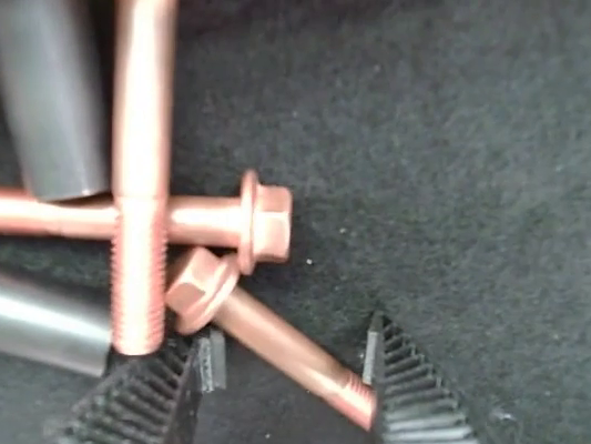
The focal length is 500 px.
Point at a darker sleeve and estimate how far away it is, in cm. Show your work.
Location: (48, 100)
Endpoints: (2, 106), (102, 80)
Span in the image = √((102 - 2)² + (106 - 80)²) = 103 px
Physical span ≈ 2.0 cm
Depth = focal length · physical span / span in the image = 500 · 2.0 / 103 = 9.7 cm
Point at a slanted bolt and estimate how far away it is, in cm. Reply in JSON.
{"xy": [275, 340], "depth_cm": 12.5}
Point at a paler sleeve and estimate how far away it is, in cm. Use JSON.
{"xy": [19, 315], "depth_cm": 11.7}
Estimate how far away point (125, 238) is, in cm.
10.6
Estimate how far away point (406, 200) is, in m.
0.120
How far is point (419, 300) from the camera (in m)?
0.130
